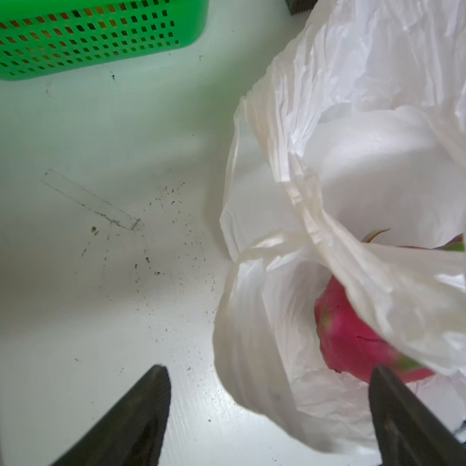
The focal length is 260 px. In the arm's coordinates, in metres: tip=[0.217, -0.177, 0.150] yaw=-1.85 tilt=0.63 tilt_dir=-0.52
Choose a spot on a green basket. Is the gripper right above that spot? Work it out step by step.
Green basket: pixel (19, 39)
Going straight down, the gripper lands at: (241, 317)
Error right in the image ≈ -0.155 m
Error up in the image ≈ 0.180 m
Image right, in the arm's axes = (cos(yaw), sin(yaw)) = (cos(-1.85), sin(-1.85)) = (-0.276, -0.961)
Image up, in the arm's axes = (-sin(yaw), cos(yaw)) = (0.961, -0.276)
Move = error right · image right + error up · image up = -0.155 · (-0.276, -0.961) + 0.180 · (0.961, -0.276) = (0.216, 0.099) m
Goal = tip + move = (0.217, -0.177) + (0.216, 0.099) = (0.433, -0.078) m
Distance to move = √(0.216² + 0.099²) = 0.238 m
Lined up (within 0.02 m)? 0.238 ≥ 0.02, so no
